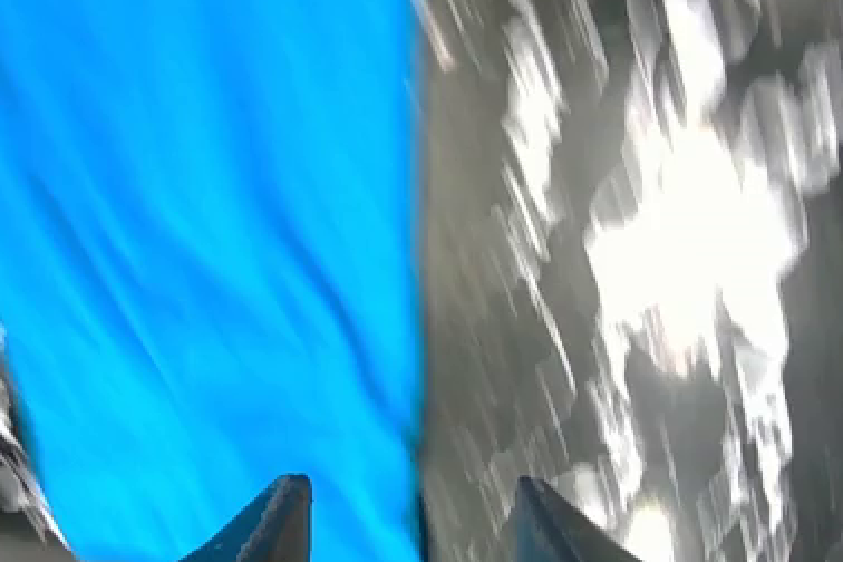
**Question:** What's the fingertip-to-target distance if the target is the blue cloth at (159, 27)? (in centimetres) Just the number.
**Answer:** 21.5

